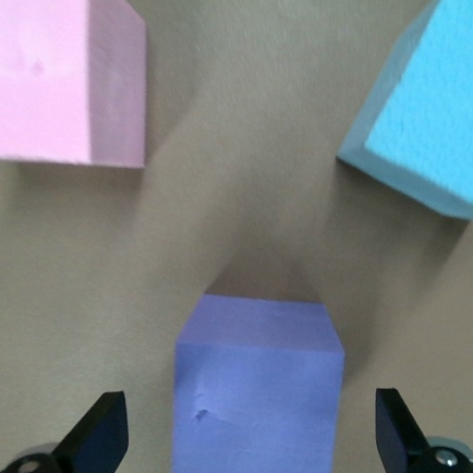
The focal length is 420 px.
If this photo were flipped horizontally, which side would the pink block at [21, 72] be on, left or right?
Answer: right
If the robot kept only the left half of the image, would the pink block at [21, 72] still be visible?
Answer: yes
